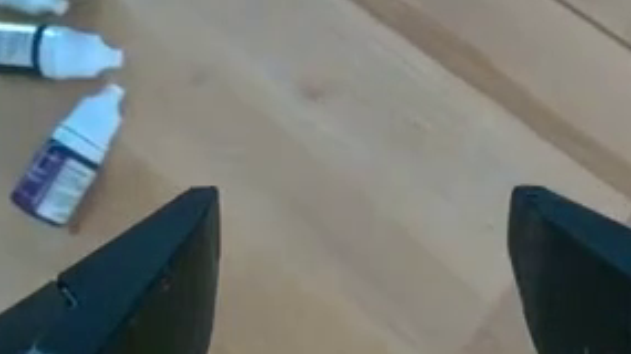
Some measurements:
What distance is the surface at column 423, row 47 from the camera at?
Relative to the camera, the surface at column 423, row 47 sits at a depth of 24.5 cm.
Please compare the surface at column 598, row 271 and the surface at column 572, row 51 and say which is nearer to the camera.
For the surface at column 598, row 271 versus the surface at column 572, row 51, closer to the camera is the surface at column 598, row 271.
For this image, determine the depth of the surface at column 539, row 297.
From the viewpoint of this photo, the surface at column 539, row 297 is 9.8 cm away.
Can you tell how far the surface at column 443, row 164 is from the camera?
The distance between the camera and the surface at column 443, row 164 comes out to 24.1 cm.
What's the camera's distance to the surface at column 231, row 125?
The distance from the camera to the surface at column 231, row 125 is 24.2 cm.
